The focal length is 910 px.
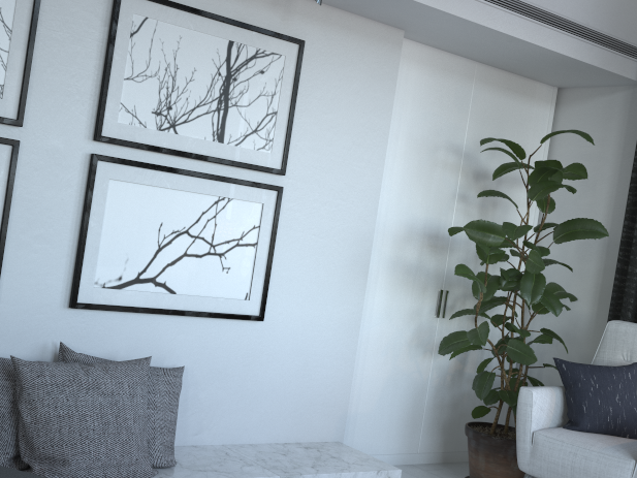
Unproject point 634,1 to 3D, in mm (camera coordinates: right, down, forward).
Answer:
(1402, -1056, 4119)

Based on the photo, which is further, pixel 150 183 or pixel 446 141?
pixel 446 141

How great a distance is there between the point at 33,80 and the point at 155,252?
0.72 metres

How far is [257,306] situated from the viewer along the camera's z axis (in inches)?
137

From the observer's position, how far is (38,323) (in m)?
2.98

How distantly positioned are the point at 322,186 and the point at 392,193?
0.48 metres

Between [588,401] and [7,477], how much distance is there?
2.32 m

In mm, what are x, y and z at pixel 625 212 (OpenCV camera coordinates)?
(1367, -120, 4146)

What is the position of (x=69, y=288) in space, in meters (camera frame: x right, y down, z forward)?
(-0.83, 0.17, 3.04)

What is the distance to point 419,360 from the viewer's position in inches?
166

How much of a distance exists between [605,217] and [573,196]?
21 cm

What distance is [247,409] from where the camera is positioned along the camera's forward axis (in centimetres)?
353

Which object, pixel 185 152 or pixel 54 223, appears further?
pixel 185 152

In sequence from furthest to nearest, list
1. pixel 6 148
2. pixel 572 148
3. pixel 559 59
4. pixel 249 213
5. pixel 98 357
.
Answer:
pixel 572 148 > pixel 559 59 > pixel 249 213 > pixel 98 357 > pixel 6 148

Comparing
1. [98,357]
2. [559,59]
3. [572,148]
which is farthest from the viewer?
[572,148]

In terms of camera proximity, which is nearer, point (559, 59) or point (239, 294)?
point (239, 294)

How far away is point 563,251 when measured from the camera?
450 cm

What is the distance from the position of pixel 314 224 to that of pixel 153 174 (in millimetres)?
753

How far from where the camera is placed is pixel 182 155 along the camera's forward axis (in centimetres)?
322

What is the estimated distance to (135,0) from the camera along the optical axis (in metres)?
3.06

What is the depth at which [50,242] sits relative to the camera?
117 inches

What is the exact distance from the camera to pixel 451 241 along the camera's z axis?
4272 mm

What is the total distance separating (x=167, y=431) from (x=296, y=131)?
1.24 metres
